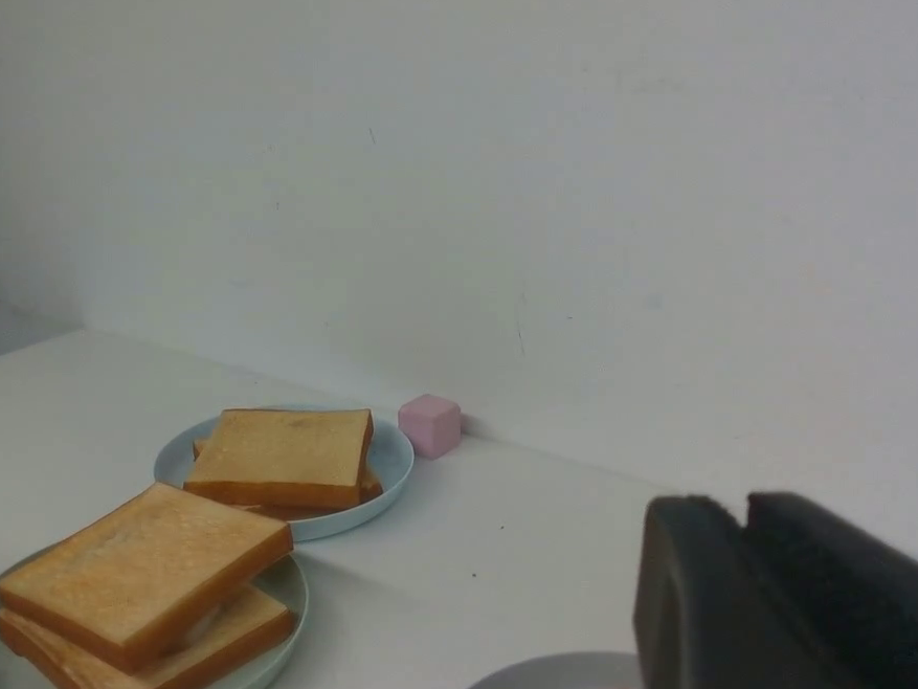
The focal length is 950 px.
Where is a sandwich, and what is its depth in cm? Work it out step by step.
Pixel: (281, 458)
Edges: (197, 459), (365, 459)
Apparent size = 365 - 197 = 168 px
Real size: about 11.6 cm
Distance from the camera = focal length * real size / apparent size = 950 * 11.6 / 168 = 65.6 cm
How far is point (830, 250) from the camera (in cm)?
54.6
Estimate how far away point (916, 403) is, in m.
0.542
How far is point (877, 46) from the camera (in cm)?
50.2
